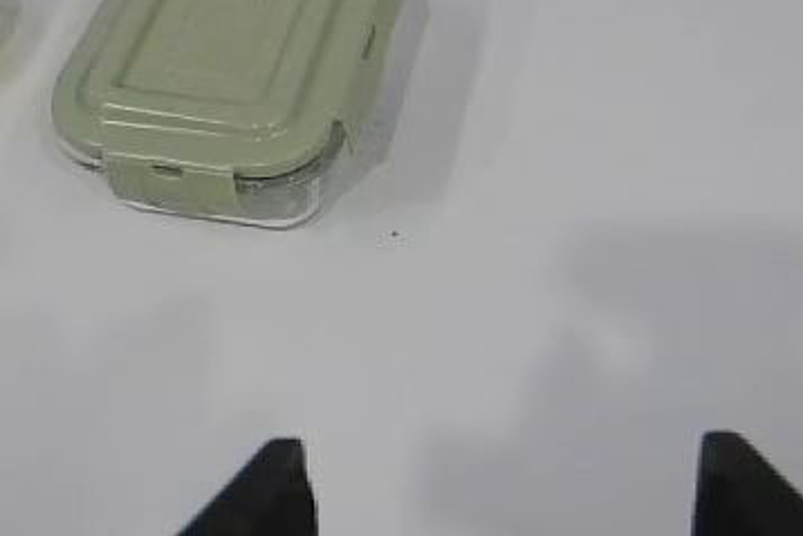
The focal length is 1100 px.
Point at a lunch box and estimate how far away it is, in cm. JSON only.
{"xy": [229, 57], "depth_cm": 40.0}
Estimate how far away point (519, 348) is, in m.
0.396
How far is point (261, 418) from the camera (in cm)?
38.0
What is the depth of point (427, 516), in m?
0.359
